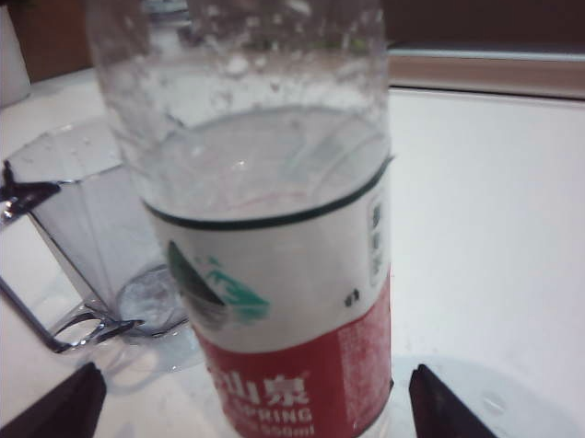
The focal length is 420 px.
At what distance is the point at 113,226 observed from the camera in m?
0.190

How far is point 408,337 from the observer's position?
210 mm

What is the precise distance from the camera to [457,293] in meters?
0.229

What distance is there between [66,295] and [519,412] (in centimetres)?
26.3

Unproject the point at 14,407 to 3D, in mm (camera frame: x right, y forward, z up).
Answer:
(-138, 209, -94)

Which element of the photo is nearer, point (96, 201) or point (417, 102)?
point (96, 201)

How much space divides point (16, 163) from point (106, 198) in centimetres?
6.5

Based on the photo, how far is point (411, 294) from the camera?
233 millimetres

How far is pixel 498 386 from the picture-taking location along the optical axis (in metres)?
0.182

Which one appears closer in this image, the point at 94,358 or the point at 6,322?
the point at 94,358

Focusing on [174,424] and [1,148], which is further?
[1,148]

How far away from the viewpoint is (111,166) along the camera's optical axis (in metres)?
0.236

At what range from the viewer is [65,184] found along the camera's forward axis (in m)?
0.172

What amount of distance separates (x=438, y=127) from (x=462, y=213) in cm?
14.8

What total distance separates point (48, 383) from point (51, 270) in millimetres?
107

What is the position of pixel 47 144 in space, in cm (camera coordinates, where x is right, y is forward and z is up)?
(-12.9, 22.3, 4.0)

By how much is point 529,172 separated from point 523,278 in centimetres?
12.3

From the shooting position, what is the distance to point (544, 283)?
226 millimetres

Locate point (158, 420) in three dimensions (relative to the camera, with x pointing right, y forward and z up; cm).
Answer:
(-6.1, 19.3, -9.1)

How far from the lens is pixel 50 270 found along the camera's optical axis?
0.991ft

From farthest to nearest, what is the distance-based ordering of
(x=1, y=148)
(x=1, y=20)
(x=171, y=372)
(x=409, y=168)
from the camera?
1. (x=1, y=20)
2. (x=1, y=148)
3. (x=409, y=168)
4. (x=171, y=372)

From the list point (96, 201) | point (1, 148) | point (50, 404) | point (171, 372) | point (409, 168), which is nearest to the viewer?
point (50, 404)

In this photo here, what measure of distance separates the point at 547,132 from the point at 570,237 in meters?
0.157
